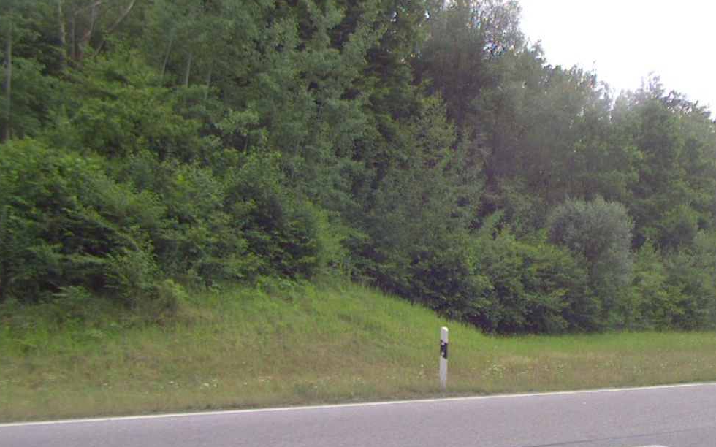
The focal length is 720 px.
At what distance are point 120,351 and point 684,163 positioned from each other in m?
46.4

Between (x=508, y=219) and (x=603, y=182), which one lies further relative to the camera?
(x=603, y=182)

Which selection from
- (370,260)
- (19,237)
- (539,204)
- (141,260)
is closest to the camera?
(19,237)

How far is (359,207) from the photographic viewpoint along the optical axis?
26518 mm

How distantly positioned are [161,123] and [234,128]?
76.0 inches

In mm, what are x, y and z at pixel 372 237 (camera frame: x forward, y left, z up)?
(26435, -579, -480)

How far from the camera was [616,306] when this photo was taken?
3531 centimetres

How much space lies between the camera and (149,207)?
15622 millimetres

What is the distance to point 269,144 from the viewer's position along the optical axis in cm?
1984

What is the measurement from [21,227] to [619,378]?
459 inches

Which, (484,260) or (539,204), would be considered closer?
(484,260)

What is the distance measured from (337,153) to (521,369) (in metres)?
10.7

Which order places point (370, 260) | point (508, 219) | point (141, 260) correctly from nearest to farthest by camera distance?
1. point (141, 260)
2. point (370, 260)
3. point (508, 219)

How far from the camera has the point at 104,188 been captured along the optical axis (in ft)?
49.5

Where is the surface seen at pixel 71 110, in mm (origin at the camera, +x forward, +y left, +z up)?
(17285, 6416, 2399)

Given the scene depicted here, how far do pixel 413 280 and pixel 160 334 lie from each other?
546 inches

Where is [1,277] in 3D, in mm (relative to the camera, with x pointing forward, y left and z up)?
(14133, 6626, -1003)

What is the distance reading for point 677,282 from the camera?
38.5m

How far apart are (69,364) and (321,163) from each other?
1122 centimetres

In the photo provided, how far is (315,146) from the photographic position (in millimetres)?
21492

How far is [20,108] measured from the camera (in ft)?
62.0

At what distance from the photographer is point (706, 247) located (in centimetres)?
4240

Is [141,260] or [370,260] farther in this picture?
[370,260]
